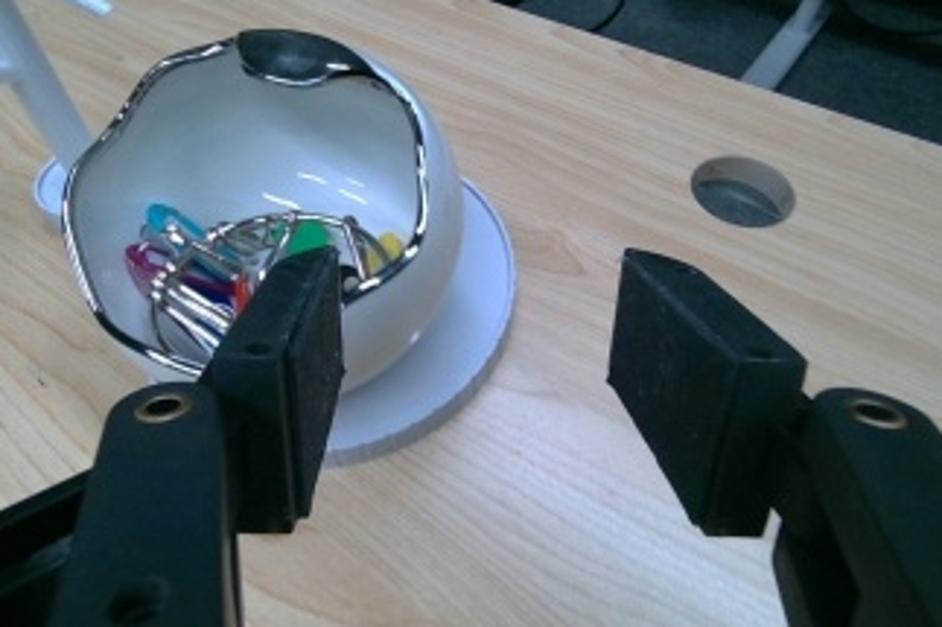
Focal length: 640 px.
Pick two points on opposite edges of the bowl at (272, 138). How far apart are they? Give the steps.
Real size ≈ 13.5 cm
Edge pixels: (66, 195), (462, 220)
Apparent size = sqrt((462 - 66)^2 + (220 - 195)^2) = 397 px
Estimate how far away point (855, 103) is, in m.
1.300
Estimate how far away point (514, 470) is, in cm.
23.9
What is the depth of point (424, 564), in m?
0.221
